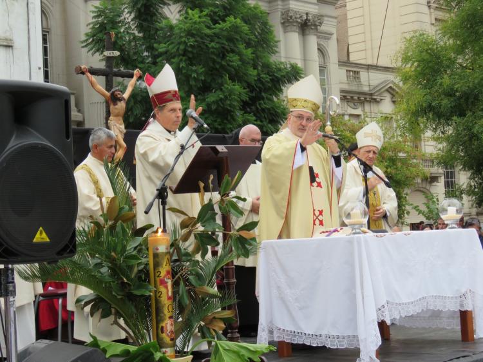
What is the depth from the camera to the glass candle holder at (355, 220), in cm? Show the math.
Edges: (356, 201), (356, 234)
Physical size across the line of sight ~ 25.6 cm
Apparent size = 234 - 201 = 33 px
Focal length ~ 820 px
Distance = focal length * physical size / apparent size = 820 * 25.6 / 33 = 636.1 cm
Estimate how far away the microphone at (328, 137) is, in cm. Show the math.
Edges: (321, 134), (339, 138)
Physical size across the line of sight ~ 15.6 cm
Apparent size = sqrt((339 - 321)**2 + (138 - 134)**2) = 18 px
Distance = focal length * physical size / apparent size = 820 * 15.6 / 18 = 710.7 cm
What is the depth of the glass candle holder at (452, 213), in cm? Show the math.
Edges: (450, 197), (450, 229)
Physical size across the line of sight ~ 29.6 cm
Apparent size = 229 - 197 = 32 px
Distance = focal length * physical size / apparent size = 820 * 29.6 / 32 = 758.5 cm
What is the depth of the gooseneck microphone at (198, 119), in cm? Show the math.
Edges: (186, 110), (209, 129)
Physical size across the line of sight ~ 20.9 cm
Apparent size = sqrt((209 - 186)**2 + (129 - 110)**2) = 30 px
Distance = focal length * physical size / apparent size = 820 * 20.9 / 30 = 571.3 cm
